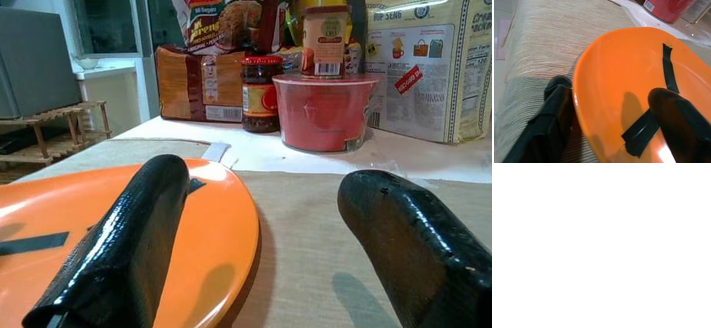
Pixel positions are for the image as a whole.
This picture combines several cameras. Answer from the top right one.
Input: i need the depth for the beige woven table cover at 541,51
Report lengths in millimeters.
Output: 124 mm.
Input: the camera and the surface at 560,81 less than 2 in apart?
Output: No.
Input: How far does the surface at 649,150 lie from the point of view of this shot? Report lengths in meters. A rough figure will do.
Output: 0.10 m.
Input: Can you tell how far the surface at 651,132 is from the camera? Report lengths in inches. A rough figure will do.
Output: 4 in.
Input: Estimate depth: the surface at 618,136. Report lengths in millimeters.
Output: 97 mm.
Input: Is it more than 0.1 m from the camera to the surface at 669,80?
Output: Yes.
